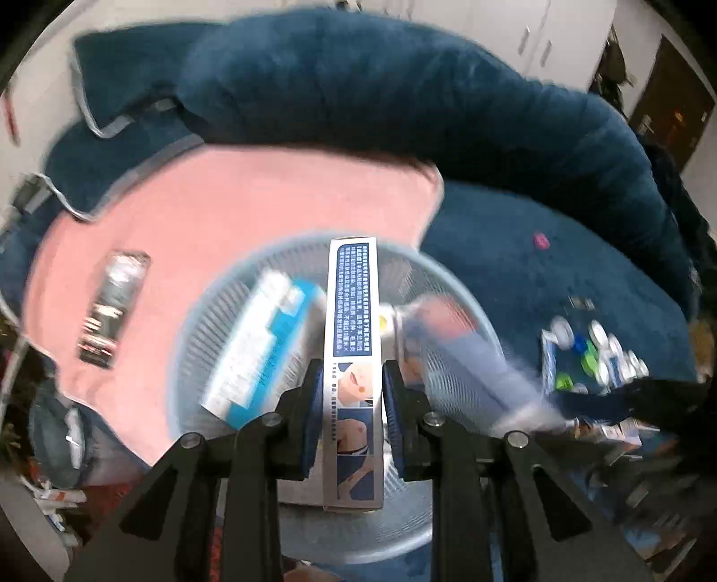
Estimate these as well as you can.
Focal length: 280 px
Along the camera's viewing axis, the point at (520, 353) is 0.288 meters out.
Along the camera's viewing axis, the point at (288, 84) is 0.358 meters out.
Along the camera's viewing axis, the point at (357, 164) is 0.467 meters out.
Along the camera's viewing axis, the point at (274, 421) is 0.077 meters out.
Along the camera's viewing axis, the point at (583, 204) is 0.450 meters out.
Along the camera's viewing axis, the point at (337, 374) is 0.117 meters out.
